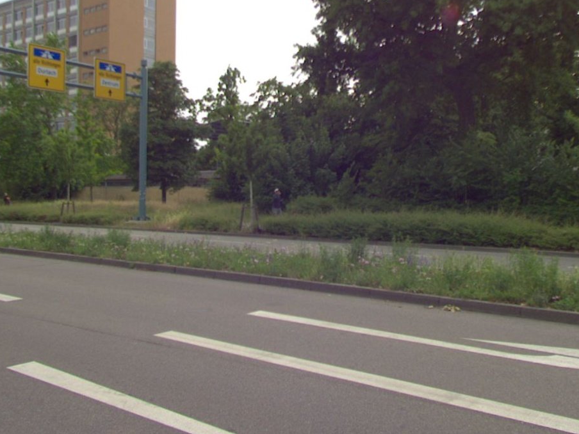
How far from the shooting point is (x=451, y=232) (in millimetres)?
19328

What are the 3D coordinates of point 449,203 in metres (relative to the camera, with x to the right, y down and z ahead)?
(6.60, -0.53, 26.60)

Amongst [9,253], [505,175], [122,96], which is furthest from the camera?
[122,96]

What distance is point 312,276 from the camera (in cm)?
955

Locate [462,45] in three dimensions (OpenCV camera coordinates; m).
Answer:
(7.67, -7.43, 28.23)

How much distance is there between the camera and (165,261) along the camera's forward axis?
1162 cm

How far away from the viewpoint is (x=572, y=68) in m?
27.1

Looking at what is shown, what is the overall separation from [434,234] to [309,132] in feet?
69.3

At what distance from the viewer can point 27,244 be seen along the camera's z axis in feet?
50.0

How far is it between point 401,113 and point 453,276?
2243 cm

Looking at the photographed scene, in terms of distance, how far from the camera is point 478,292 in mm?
7907

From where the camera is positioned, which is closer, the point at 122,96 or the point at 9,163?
the point at 122,96

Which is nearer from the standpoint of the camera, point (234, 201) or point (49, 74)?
point (49, 74)

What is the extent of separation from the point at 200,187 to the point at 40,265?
4567 centimetres

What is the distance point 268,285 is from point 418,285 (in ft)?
7.61

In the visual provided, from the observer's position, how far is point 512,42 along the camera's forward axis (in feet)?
79.2

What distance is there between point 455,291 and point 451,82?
74.9 feet

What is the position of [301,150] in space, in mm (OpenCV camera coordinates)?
(699, -3860, 37622)

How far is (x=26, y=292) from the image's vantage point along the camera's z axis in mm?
9500

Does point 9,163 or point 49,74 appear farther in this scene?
point 9,163

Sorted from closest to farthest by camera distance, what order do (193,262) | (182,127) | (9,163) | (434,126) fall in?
(193,262) < (434,126) < (182,127) < (9,163)

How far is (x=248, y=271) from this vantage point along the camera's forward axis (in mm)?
10368

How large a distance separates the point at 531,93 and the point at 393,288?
2504 cm
